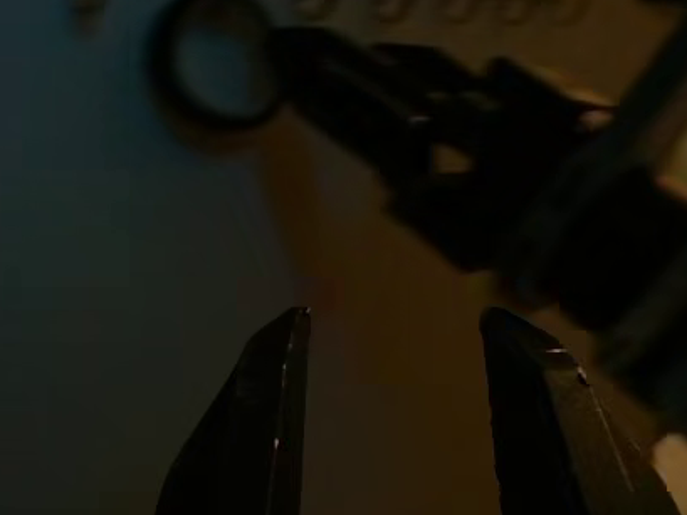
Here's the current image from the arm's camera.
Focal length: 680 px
From where the camera is, is the surface at x=461, y=26 the more distant one compared to the surface at x=506, y=272? Yes
